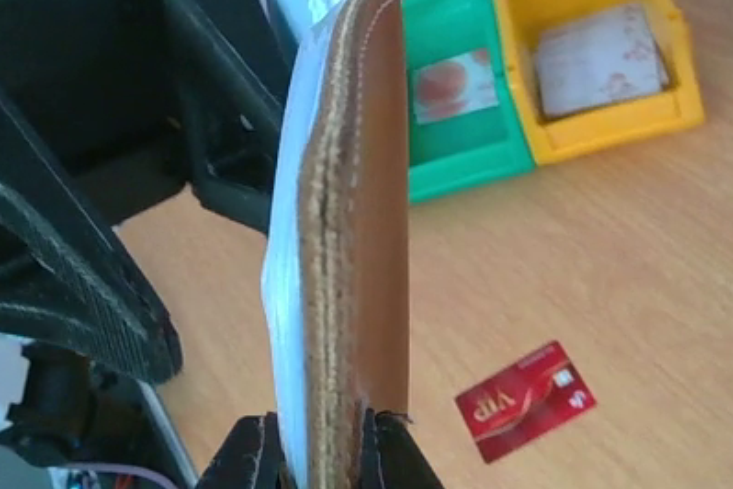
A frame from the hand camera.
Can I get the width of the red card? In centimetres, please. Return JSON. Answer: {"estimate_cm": 4.9}
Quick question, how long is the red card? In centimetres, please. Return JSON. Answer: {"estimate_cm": 8.3}
